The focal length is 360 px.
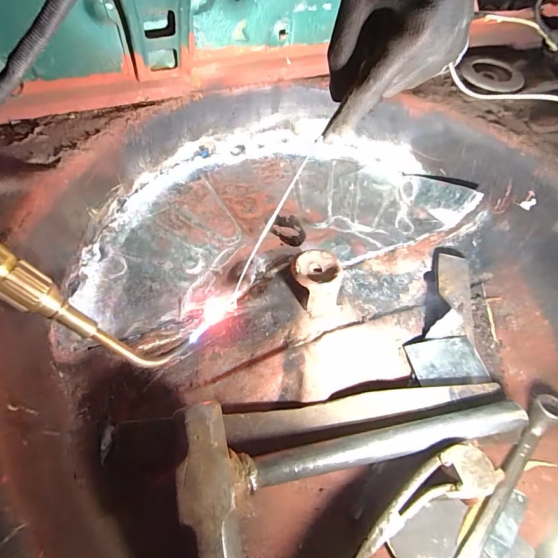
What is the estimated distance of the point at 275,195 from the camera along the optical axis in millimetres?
541

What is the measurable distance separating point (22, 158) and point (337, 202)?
408mm

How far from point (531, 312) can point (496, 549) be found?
27.2 centimetres

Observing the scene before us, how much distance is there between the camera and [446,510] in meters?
0.372

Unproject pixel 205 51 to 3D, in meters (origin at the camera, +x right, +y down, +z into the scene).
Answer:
(-0.084, -0.262, 0.396)

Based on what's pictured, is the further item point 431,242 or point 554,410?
point 431,242

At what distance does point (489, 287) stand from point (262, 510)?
0.406 m

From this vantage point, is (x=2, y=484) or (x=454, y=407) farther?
(x=454, y=407)

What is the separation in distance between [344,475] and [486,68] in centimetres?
57.9

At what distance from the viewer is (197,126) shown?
1.612ft

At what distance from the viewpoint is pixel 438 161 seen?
54.3 cm

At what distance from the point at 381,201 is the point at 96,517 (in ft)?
1.664

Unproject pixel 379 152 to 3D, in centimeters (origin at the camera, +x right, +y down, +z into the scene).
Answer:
(15.8, -20.1, 57.0)

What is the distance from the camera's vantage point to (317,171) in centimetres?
57.5

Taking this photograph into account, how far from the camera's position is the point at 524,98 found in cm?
51.1

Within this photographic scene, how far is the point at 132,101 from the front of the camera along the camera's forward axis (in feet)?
1.404

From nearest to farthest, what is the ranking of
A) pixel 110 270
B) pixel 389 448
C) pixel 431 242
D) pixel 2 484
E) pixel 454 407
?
pixel 2 484, pixel 389 448, pixel 454 407, pixel 110 270, pixel 431 242

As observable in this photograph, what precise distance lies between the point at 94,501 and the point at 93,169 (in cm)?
33.1

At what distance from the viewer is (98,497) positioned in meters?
0.322

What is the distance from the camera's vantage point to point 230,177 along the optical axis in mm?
550

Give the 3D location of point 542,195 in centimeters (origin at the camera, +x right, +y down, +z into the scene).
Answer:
(32.4, -10.4, 46.2)

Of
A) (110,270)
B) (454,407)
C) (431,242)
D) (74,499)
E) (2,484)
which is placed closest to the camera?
(2,484)

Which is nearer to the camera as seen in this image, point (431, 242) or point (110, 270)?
point (110, 270)
